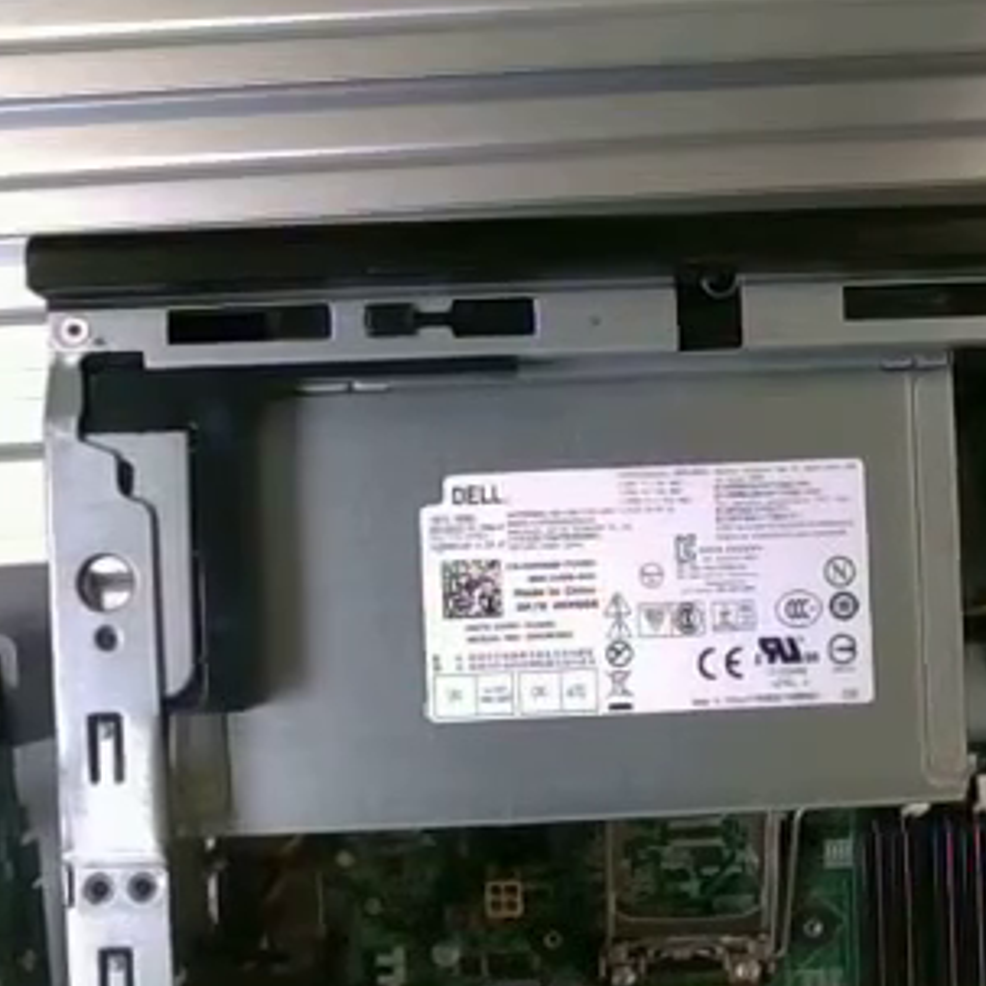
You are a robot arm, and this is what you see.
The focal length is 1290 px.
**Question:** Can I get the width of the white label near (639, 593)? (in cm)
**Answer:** 4.2 centimeters

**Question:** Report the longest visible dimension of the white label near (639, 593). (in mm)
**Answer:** 78 millimeters

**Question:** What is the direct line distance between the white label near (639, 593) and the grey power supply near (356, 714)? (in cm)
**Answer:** 5.3 centimeters

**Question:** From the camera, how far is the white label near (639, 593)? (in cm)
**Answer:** 22.3 centimeters

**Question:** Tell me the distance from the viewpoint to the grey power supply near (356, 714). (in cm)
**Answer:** 22.2 centimeters

